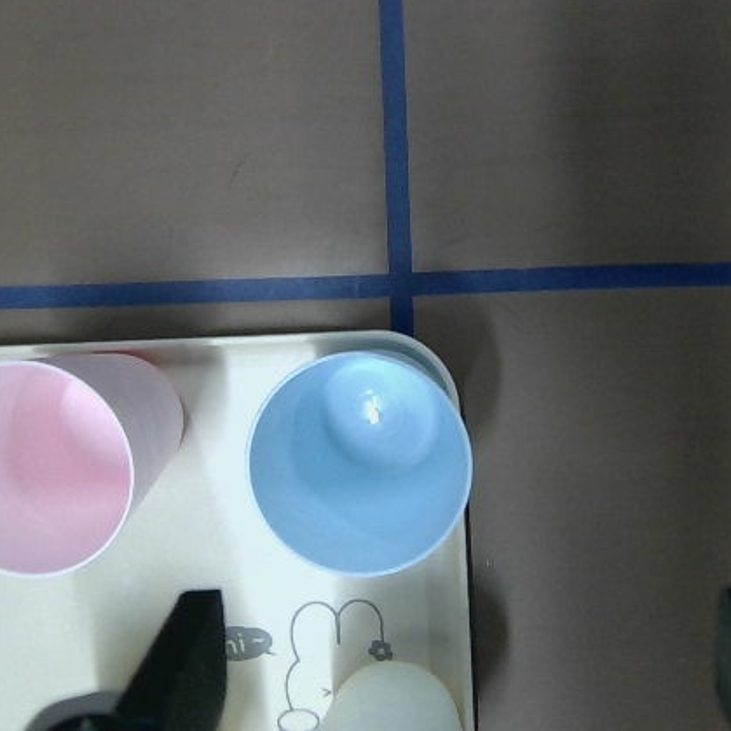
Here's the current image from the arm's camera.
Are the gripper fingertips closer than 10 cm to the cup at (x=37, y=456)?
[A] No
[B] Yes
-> [A] No
